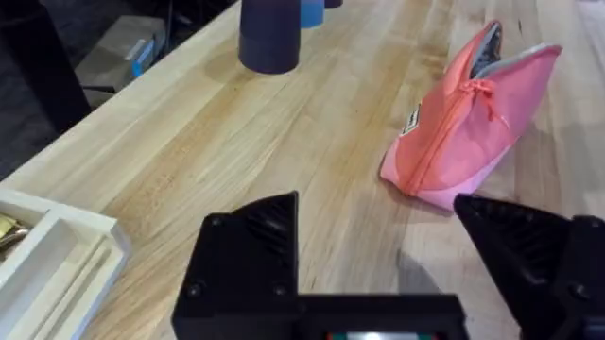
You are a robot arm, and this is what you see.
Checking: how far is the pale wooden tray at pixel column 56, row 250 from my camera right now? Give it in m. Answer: 0.221 meters
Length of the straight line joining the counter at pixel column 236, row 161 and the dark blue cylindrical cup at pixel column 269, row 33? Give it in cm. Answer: 15.6 centimeters
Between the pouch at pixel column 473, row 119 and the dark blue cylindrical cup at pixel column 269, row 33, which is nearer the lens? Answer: the pouch
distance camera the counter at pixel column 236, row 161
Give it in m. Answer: 0.318 meters
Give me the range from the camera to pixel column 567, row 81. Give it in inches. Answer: 18.9 inches
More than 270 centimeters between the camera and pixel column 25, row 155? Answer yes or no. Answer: no
